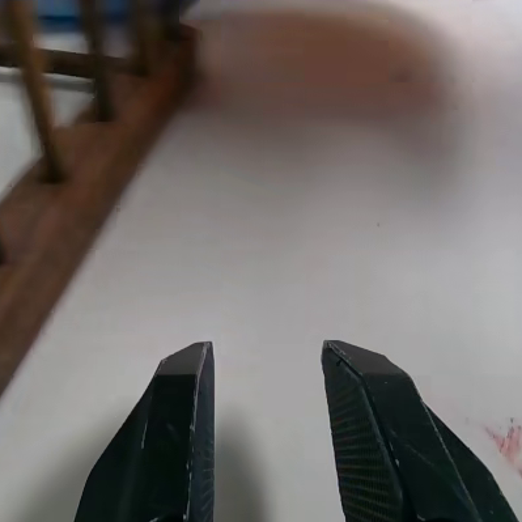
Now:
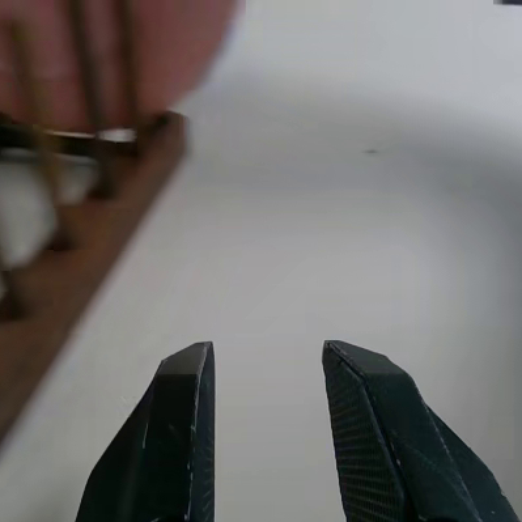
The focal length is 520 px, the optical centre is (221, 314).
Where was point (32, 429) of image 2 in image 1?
[12, 409]
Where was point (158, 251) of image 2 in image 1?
[164, 192]
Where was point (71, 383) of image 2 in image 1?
[60, 351]
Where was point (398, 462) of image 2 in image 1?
on the gripper
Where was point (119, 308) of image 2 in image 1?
[119, 259]
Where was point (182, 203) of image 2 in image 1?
[191, 136]
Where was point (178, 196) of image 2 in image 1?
[186, 129]
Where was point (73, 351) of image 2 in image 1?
[63, 311]
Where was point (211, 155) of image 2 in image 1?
[223, 82]
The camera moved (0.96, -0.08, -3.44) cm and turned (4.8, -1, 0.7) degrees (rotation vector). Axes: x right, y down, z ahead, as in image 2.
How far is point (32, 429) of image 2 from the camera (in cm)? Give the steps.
Same point in image 1: (12, 409)
Lens distortion: small
Without the rotation = (12, 409) rotated by (-4.8, 1, -0.7) degrees = (20, 457)
Parallax in y = 457 - 429 = 28 px
Pixels from centre = 457 - 314 = 143 px
Depth = (focal length * move down - pixels from centre * move ahead) / parallax = (520 * (-0.08) - 143 * (-3.44)) / 28 = (-41.6 - (-491.92)) / 28 = 450.32 / 28 = 16.1 cm
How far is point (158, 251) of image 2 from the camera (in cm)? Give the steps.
Same point in image 1: (164, 192)
Lens distortion: small
Without the rotation = (164, 192) rotated by (-4.8, 1, -0.7) degrees = (173, 238)
Parallax in x = 173 - 158 = 15 px
Pixels from centre = 173 - 221 = -48 px
Depth = (focal length * move right - pixels from centre * move ahead) / parallax = (520 * 0.96 - (-48) * (-3.44)) / 15 = (499.2 - 165.12) / 15 = 334.08 / 15 = 22.3 cm
